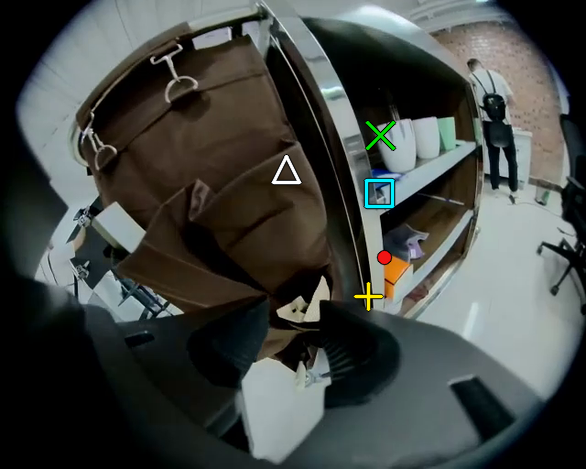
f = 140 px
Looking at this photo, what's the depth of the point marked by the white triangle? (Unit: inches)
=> about 3.5 inches
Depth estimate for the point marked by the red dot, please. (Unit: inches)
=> about 13.4 inches
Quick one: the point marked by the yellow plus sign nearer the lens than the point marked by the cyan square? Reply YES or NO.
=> NO
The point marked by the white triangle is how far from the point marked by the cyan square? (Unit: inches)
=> about 5.9 inches
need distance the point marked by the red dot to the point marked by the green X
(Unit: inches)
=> about 11.9 inches
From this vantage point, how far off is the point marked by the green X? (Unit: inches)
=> about 7.7 inches
